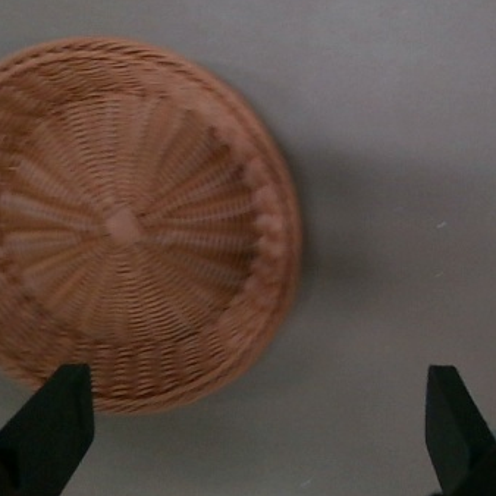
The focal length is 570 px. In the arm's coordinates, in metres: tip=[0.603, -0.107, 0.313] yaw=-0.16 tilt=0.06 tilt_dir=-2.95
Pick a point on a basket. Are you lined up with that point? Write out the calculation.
Basket: pixel (113, 222)
Spot straight below the gripper: (309, 185)
Gap right in the picture ~ -0.161 m
Gap up in the picture ~ -0.028 m
Picture right, in the arm's axes = (cos(yaw), sin(yaw)) = (cos(-0.16), sin(-0.16)) = (0.987, -0.159)
Picture up, in the arm's axes = (-sin(yaw), cos(yaw)) = (0.159, 0.987)
Move = gap right * picture right + gap up * picture up = -0.161 * (0.987, -0.159) + (-0.028) * (0.159, 0.987) = (-0.163, -0.002) m
New position = tip + move = (0.603, -0.107) + (-0.163, -0.002) = (0.440, -0.109) m
Length of the move = sqrt((-0.163)**2 + (-0.002)**2) = 0.163 m
Lined up (within 0.02 m)? 0.163 >= 0.02, so no
